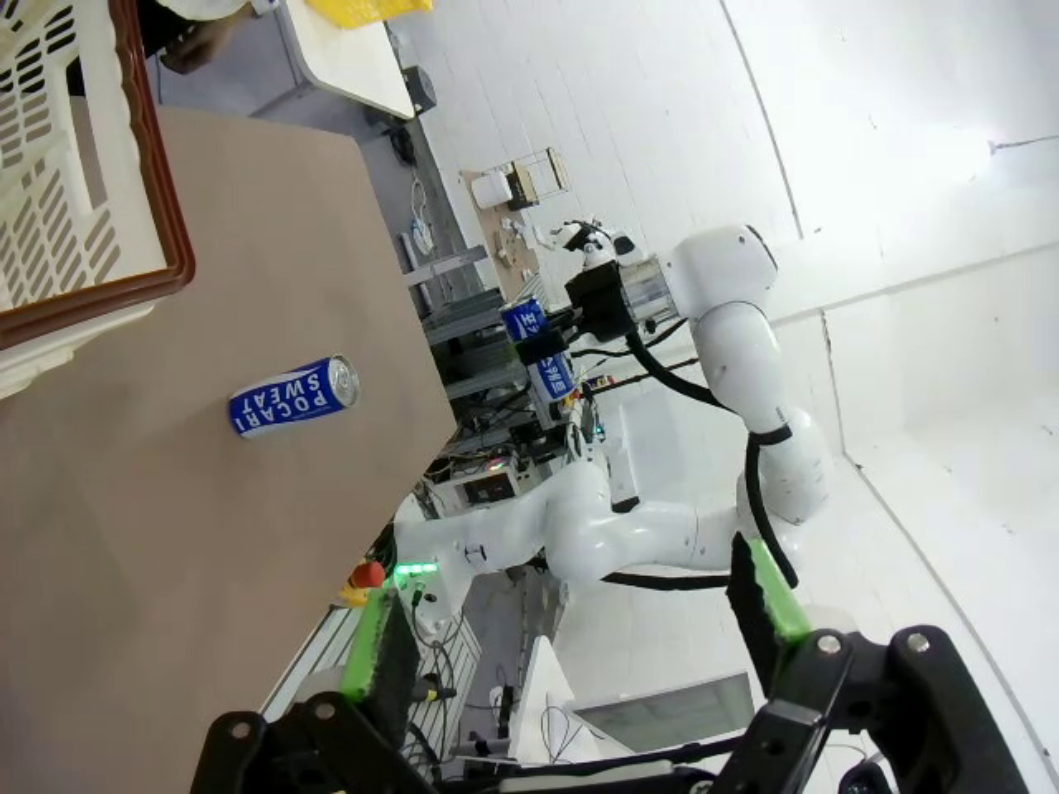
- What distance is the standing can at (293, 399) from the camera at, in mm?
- 536 mm
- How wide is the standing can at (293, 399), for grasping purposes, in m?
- 0.047 m
